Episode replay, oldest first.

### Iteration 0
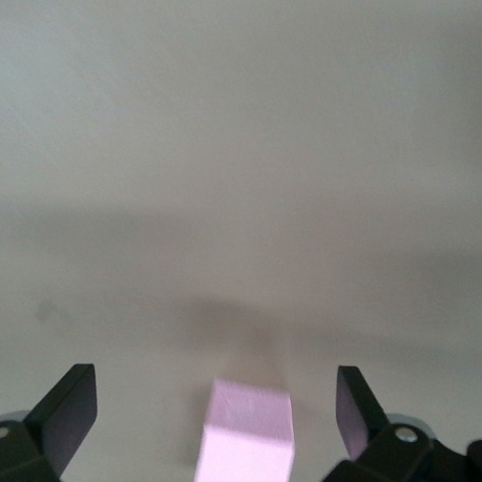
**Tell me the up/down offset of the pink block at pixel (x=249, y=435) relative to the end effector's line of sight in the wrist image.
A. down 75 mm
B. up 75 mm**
A. down 75 mm


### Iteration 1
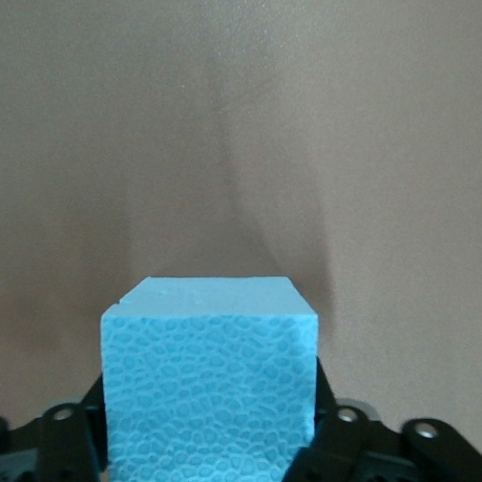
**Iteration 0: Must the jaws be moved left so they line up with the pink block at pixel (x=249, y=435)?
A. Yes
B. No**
B. No

